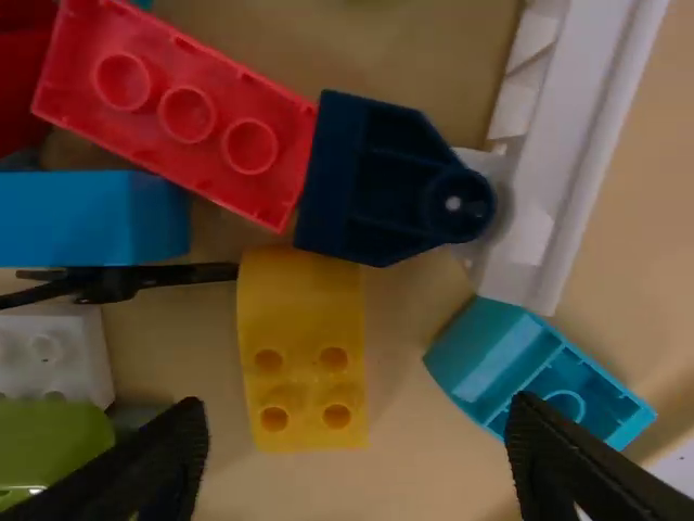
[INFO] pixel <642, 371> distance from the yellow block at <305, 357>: 4.3 inches
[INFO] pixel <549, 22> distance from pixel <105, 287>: 4.7 inches
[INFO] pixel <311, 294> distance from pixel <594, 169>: 2.6 inches
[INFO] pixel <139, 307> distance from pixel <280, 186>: 2.4 inches
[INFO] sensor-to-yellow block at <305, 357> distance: 4.2 inches
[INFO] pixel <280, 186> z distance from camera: 4.1 inches
